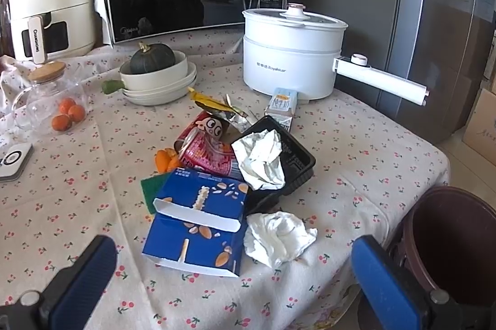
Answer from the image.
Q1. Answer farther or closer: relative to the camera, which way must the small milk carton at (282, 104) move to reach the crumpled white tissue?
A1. Closer.

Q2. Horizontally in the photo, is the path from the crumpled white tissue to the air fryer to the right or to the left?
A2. Left.

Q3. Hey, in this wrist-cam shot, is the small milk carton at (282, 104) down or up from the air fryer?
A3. Down.

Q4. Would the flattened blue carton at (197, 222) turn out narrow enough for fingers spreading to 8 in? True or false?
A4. True.

